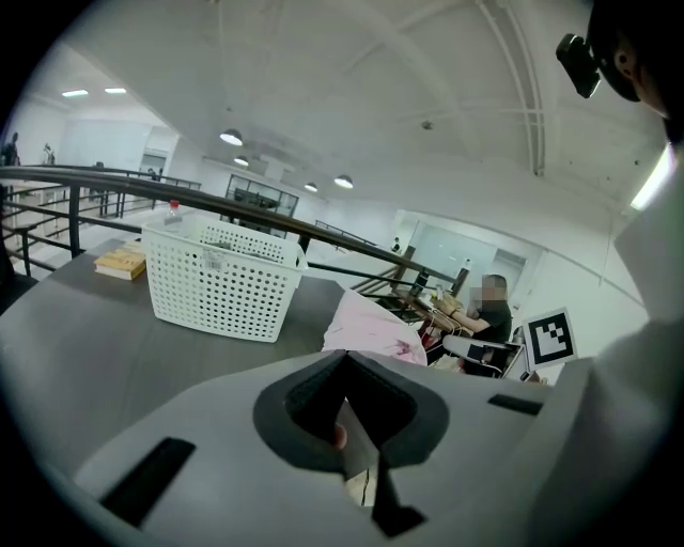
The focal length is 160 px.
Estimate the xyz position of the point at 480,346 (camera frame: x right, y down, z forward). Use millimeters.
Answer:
(185, 103, 170)

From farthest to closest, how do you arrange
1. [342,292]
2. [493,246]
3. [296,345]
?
1. [493,246]
2. [342,292]
3. [296,345]

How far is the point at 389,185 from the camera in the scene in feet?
13.410

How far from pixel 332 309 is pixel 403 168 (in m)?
4.428

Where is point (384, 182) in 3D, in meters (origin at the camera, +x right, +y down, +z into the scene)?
(1.141, -2.557, 4.206)

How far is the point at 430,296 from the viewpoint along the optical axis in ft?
5.022

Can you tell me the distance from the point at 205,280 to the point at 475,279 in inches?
198.42

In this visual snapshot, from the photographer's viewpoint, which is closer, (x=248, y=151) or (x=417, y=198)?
(x=417, y=198)

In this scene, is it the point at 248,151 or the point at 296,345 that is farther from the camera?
the point at 248,151

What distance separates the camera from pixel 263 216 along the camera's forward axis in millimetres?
730

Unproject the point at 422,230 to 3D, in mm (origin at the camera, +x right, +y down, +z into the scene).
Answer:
(2549, -1344, 4872)

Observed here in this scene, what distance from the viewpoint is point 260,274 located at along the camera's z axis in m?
0.285

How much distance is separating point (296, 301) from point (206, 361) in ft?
1.244

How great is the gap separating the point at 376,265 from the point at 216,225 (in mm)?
3122

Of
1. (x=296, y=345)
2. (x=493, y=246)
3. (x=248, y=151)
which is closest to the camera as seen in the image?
(x=296, y=345)

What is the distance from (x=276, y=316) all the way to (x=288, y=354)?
10.1cm

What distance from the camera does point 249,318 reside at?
315mm

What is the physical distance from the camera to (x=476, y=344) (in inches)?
6.93

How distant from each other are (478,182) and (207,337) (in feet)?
13.513

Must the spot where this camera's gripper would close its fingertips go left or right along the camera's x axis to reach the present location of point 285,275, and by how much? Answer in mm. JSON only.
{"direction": "left", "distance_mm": 121}

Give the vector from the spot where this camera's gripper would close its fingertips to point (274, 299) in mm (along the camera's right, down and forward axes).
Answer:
(-153, 5, 206)

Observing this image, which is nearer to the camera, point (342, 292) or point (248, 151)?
point (342, 292)

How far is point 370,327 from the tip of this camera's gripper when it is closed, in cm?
23.3

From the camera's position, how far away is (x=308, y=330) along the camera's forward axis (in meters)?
0.467

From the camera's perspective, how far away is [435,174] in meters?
3.076

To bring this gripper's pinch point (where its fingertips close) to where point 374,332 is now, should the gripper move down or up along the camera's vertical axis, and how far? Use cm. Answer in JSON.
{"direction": "down", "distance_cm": 7.3}

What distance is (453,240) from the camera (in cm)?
415.9
